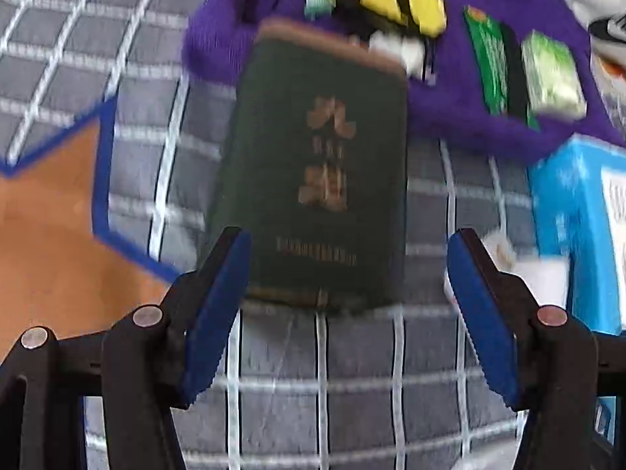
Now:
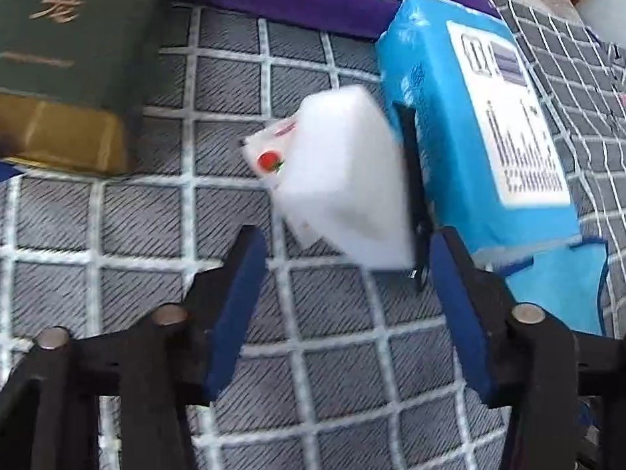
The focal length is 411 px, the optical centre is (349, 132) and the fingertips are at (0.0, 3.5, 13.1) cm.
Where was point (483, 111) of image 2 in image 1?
[620, 255]
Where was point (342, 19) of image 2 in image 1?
[510, 150]
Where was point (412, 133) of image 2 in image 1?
[571, 279]
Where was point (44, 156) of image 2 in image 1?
[267, 293]
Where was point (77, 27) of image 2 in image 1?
[350, 215]
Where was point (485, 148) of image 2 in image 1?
[618, 290]
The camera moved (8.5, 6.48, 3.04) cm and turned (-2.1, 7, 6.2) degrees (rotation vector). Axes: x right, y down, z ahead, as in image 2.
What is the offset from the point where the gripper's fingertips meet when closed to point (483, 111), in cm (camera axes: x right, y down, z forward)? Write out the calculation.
In image 1: (620, 255)
Lens distortion: too large to triangulate
Depth ≈ 20.7 cm
Right of the camera ≈ 7.0 cm
Down from the camera ≈ -1.1 cm
From the fingertips = (right, down, depth) - fingertips = (7.0, -1.1, 20.7) - (0.0, 3.5, 13.1) = (7.0, -4.6, 7.6) cm
Between the fingers? no
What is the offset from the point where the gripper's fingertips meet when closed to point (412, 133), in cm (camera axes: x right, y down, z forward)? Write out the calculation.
In image 1: (571, 279)
Lens distortion: too large to triangulate
Depth ≈ 19.6 cm
Right of the camera = (x - centre x) × depth / focal length = (412 - 349) × 19.6 / 411 = 3.0 cm
Down from the camera = (y - centre y) × depth / focal length = (133 - 132) × 19.6 / 411 = 0.0 cm
From the fingertips = (right, down, depth) - fingertips = (3.0, 0.0, 19.6) - (0.0, 3.5, 13.1) = (3.0, -3.5, 6.5) cm
Between the fingers? no
